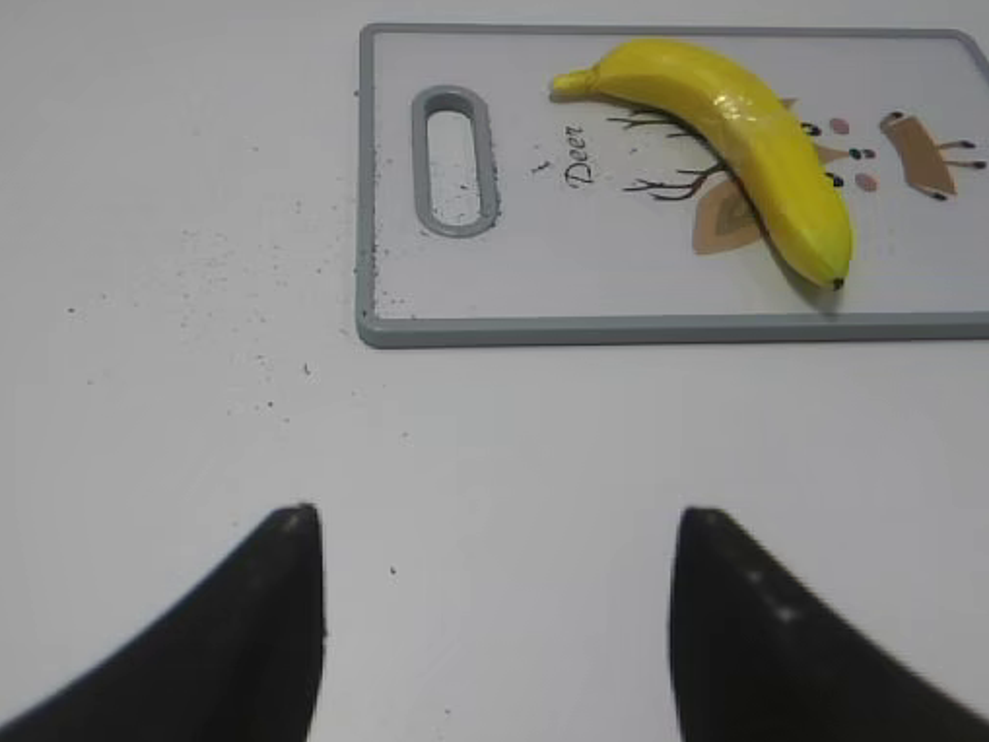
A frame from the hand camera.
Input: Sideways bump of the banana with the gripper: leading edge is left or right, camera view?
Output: right
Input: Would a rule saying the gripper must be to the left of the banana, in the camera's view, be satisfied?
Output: yes
